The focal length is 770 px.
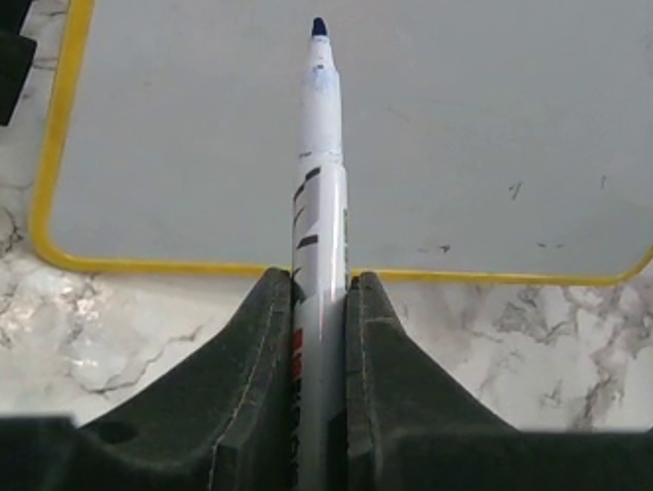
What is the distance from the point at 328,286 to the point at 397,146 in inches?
6.59

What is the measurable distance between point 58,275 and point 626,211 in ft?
0.82

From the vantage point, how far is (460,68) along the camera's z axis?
27.2cm

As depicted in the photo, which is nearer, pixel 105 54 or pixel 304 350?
pixel 304 350

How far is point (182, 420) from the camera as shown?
82 mm

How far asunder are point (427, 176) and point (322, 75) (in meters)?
0.16

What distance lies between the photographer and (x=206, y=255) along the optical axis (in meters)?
0.30

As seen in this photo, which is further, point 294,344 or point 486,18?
point 486,18

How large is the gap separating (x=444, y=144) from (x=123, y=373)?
0.478 feet

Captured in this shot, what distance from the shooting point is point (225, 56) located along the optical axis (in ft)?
0.79

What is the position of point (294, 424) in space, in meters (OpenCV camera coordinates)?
(-0.004, 0.026, 0.114)

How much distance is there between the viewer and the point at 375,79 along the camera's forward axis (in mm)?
264

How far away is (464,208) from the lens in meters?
0.32

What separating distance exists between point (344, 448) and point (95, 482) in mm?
71

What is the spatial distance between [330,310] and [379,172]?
175mm

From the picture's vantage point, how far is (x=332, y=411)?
4.48 inches

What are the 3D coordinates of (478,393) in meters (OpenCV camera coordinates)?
(0.084, 0.081, 0.430)

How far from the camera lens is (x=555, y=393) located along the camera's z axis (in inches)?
19.20

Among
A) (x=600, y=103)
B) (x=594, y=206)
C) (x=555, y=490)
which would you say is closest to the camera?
(x=555, y=490)

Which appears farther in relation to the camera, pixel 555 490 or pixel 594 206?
pixel 594 206

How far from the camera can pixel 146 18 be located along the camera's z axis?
22.2 cm

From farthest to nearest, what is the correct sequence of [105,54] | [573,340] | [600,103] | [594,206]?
[573,340] → [594,206] → [600,103] → [105,54]

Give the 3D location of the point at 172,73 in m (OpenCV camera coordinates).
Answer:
(-0.047, -0.053, 0.238)
